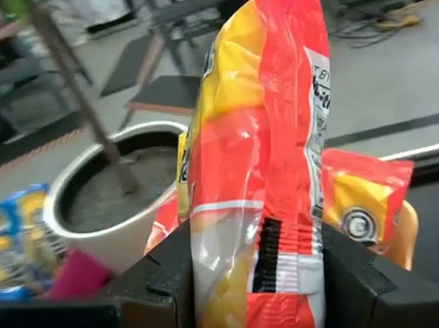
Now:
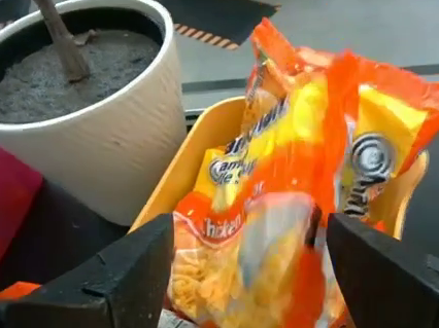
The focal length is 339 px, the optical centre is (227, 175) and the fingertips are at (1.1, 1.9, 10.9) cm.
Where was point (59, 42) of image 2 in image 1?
[115, 164]
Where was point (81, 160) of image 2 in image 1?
[135, 254]
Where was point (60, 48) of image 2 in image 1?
[116, 169]
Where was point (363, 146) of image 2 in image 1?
[350, 218]
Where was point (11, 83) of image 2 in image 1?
[84, 199]
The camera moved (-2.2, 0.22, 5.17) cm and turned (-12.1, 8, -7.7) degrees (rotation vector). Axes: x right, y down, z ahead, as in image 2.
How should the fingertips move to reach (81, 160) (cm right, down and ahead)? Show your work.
Match in image 1: (135, 254)
Lens distortion: small
Without the rotation = (135, 254) rotated by (12.1, -8, 7.7) degrees = (79, 167)
Parallax in y = 167 - 160 = 7 px, too small to triangulate
Depth ~ 19.0 cm
Right of the camera = (x - centre x) * depth / focal length = (81 - 227) * 19.0 / 339 = -8.2 cm
Down from the camera = (y - centre y) * depth / focal length = (160 - 175) * 19.0 / 339 = -0.8 cm
Offset = (right, down, depth) - fingertips = (-8.2, -0.8, 19.0) - (1.1, 1.9, 10.9) = (-9.3, -2.7, 8.1) cm
If I closed now, would that point be between the fingertips? no
